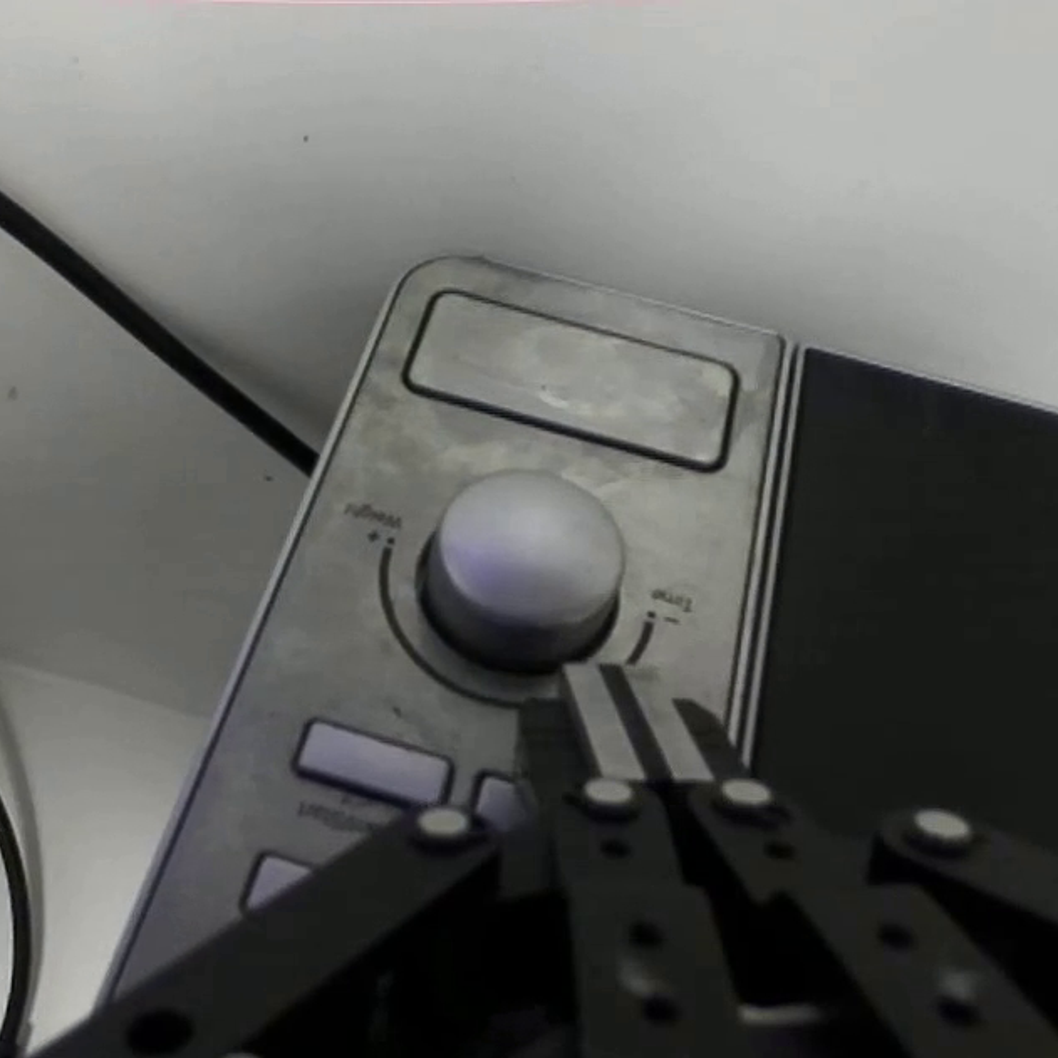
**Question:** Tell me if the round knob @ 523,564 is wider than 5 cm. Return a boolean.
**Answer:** false

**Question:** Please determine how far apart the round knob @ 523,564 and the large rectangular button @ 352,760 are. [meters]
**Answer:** around 0.040 m

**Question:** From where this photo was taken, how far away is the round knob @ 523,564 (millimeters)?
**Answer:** around 179 mm

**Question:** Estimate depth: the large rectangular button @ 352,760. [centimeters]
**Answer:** around 17.0 cm

